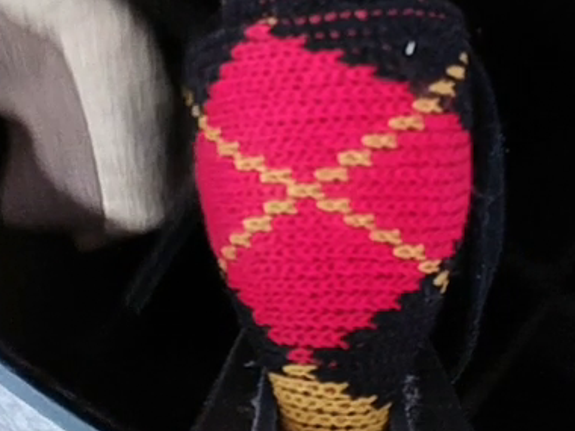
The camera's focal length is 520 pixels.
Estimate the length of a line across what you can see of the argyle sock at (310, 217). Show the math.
True size: about 3.1 cm
Edges: (206, 222), (467, 211)
Apparent size = sqrt((467 - 206)^2 + (222 - 211)^2) = 261 px
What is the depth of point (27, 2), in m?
0.099
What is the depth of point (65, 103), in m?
0.110
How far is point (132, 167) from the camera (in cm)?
11.8
